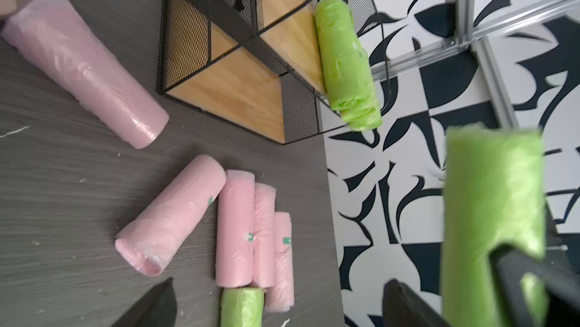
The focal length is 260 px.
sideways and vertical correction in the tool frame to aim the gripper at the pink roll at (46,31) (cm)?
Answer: left by 18.0 and up by 7.7
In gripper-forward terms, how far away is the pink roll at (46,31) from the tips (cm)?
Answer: 15.9
